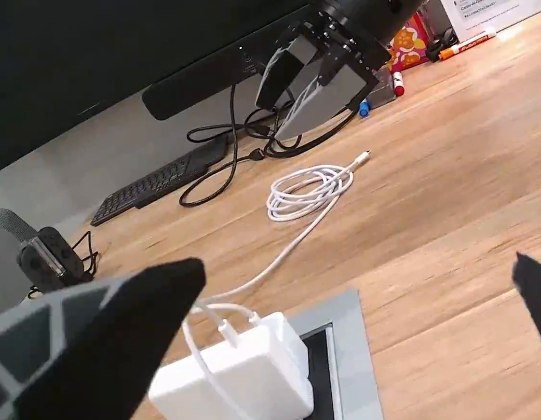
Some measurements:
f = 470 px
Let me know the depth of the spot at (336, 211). Around 571 millimeters.
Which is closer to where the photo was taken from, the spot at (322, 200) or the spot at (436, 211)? The spot at (436, 211).
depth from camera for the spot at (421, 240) Around 434 millimeters.
